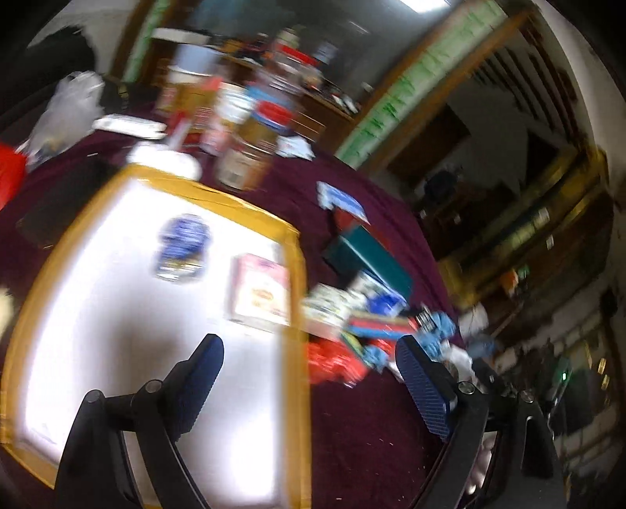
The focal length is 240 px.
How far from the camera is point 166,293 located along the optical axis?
195mm

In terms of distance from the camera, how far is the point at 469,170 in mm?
3791

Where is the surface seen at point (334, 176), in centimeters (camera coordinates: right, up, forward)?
(6.7, 24.3, 59.6)

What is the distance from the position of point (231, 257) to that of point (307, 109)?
1.07 meters

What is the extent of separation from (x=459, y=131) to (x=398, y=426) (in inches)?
207.90

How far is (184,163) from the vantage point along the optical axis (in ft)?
1.02

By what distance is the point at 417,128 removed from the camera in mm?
1057

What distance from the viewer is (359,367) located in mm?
263

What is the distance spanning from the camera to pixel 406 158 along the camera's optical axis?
4.23 meters

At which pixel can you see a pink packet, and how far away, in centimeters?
(260, 290), 23.7 centimeters

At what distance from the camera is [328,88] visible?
39.70 inches

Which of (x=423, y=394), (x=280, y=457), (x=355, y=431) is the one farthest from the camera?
(x=355, y=431)

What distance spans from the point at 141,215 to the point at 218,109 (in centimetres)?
22.9

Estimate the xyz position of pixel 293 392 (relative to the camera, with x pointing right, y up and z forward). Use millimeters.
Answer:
(-13, -103, 184)

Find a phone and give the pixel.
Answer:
(59, 204)

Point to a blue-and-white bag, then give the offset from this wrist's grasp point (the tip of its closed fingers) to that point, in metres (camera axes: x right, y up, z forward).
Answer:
[182, 247], offset (-0.124, 0.057, 0.082)

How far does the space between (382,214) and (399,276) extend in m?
0.32

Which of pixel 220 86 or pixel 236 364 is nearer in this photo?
pixel 236 364

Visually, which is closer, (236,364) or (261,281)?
(236,364)

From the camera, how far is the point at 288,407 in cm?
18.4
